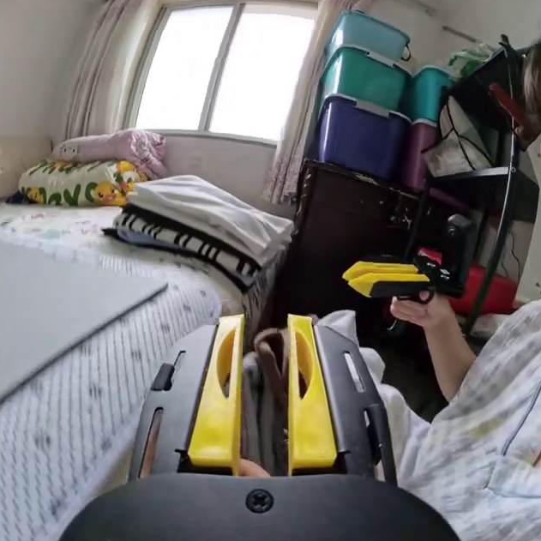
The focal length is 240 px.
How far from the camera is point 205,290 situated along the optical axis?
50.5 cm

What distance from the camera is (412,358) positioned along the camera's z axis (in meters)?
1.52

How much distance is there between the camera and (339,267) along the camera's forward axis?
4.859 feet

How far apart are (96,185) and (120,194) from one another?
20.0 cm

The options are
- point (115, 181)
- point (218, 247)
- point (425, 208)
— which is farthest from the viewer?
point (115, 181)

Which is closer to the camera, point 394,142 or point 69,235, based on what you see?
point 69,235

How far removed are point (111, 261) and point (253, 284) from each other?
38.2 cm

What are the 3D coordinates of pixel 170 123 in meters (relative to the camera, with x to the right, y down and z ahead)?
(-1.087, -1.680, 2.320)

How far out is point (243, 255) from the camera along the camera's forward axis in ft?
2.19

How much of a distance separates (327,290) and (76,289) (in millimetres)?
1391

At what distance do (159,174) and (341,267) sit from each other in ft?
5.88

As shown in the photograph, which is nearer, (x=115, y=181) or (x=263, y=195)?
(x=115, y=181)

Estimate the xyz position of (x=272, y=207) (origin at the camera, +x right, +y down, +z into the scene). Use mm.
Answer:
(17, -565, 2147)

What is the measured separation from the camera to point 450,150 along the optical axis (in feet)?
3.06

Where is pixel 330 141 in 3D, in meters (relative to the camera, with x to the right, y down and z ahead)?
(0.360, -0.795, 1.347)

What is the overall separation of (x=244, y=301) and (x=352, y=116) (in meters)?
1.30

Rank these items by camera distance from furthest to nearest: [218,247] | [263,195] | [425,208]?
[263,195] > [425,208] > [218,247]

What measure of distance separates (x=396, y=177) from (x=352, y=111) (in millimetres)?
477

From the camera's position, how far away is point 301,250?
4.934 feet

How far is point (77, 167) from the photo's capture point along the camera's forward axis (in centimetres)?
152.2

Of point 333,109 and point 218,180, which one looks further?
point 218,180

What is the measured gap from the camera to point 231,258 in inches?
25.39

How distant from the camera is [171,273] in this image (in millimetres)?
525
